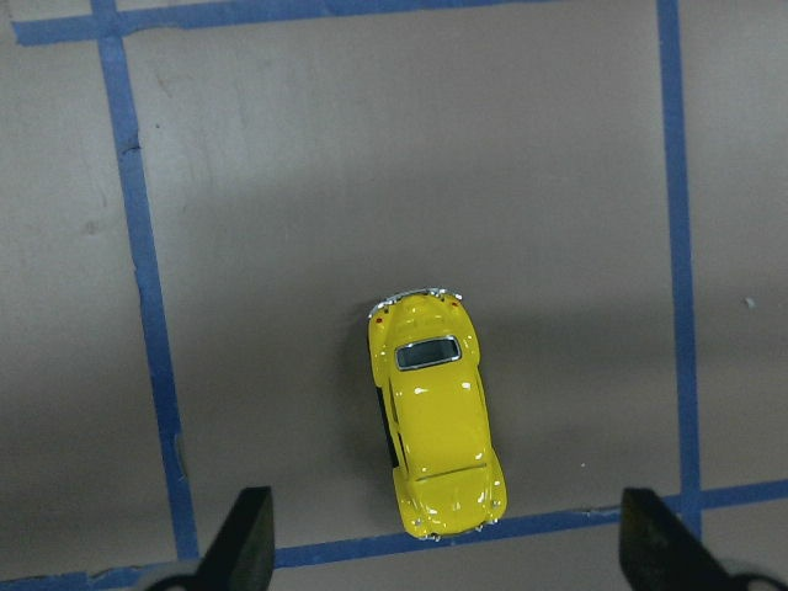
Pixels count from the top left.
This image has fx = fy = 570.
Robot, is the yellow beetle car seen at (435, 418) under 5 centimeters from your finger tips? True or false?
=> False.
